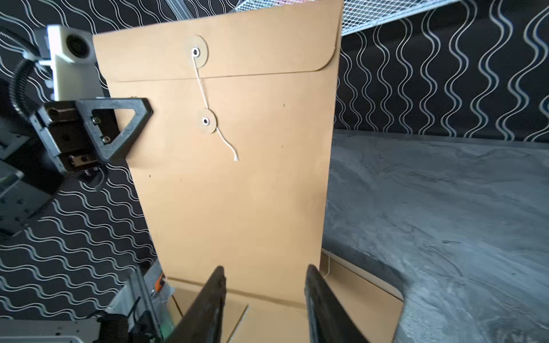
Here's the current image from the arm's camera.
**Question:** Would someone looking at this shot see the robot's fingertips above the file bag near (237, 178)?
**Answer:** No.

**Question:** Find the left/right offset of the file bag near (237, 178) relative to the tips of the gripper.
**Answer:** Left: 3.2 cm.

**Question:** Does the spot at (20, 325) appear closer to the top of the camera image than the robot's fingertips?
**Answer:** No.

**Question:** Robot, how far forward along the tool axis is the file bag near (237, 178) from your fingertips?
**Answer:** 11.6 cm.

